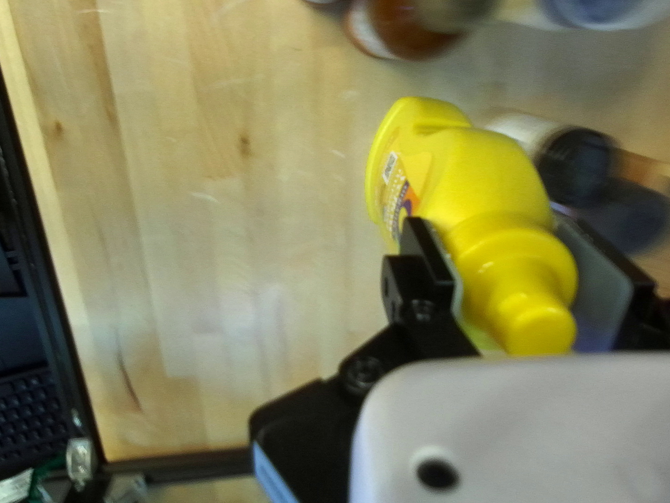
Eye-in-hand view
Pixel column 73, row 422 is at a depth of 448 mm.
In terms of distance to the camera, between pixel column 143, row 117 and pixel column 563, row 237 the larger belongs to pixel column 143, row 117.
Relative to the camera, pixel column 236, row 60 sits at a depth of 337 mm.
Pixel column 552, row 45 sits 362 mm from the camera.
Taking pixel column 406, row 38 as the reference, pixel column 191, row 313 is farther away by 177 mm.
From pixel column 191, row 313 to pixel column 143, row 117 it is 167 mm.
